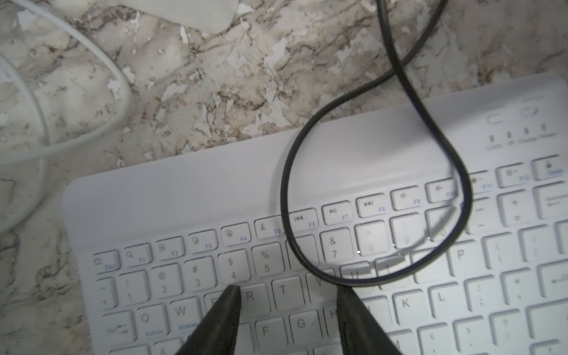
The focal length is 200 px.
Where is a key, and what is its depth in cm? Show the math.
Pixel: (282, 290)
Opposite edges: (284, 278), (291, 308)
Size in pixels = sqrt((291 - 284)**2 + (308 - 278)**2) = 31 px
Physical size ~ 1.3 cm
Distance = focal length * physical size / size in pixels = 200 * 1.3 / 31 = 8.4 cm
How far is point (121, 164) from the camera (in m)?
0.096
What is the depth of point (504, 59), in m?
0.088
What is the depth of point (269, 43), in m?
0.092
